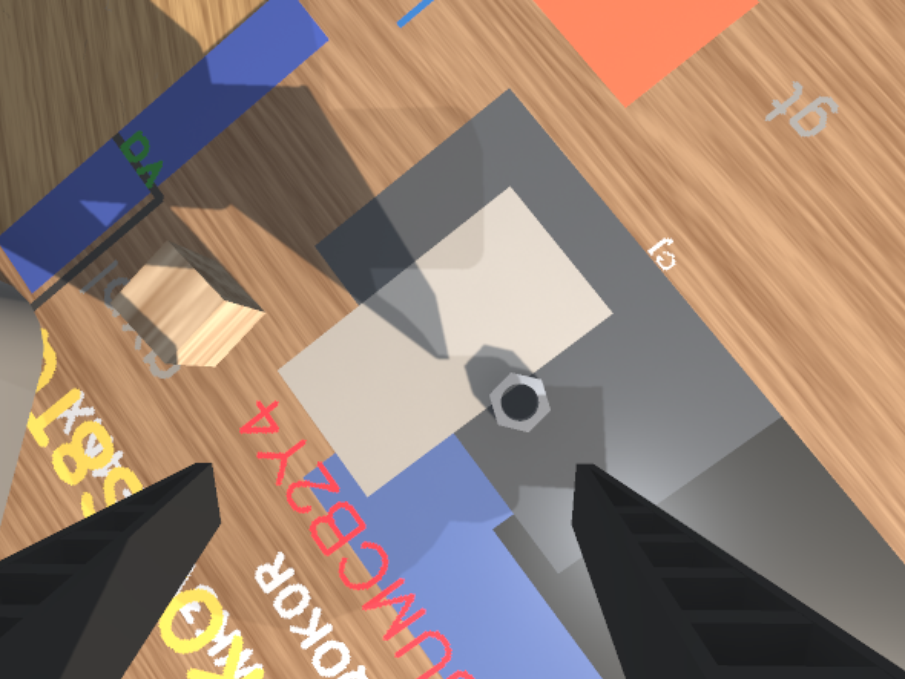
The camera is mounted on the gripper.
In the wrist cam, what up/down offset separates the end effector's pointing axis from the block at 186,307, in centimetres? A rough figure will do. From the hand camera's perspective, the block at 186,307 is offset from the gripper centerline by 3 cm up.
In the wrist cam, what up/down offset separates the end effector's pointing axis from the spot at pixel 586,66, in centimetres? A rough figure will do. From the hand camera's perspective, the spot at pixel 586,66 is offset from the gripper centerline by 8 cm up.
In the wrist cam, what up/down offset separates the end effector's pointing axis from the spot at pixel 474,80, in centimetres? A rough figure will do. From the hand camera's perspective, the spot at pixel 474,80 is offset from the gripper centerline by 8 cm up.
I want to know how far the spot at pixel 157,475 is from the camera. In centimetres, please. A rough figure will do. In camera coordinates, the spot at pixel 157,475 has a depth of 14 cm.
